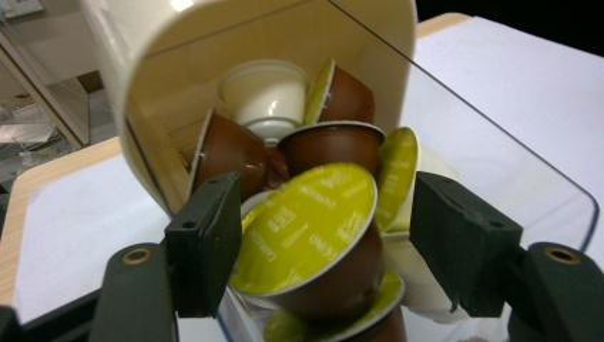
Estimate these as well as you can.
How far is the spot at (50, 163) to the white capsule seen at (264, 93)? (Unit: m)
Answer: 0.403m.
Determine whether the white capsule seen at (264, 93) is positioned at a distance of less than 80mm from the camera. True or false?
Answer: False.
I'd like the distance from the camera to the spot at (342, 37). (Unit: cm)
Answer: 16.0cm.
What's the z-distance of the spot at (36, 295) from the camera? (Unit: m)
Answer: 0.258m.
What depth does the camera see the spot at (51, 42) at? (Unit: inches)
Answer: 48.3in.
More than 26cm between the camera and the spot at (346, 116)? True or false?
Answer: False.
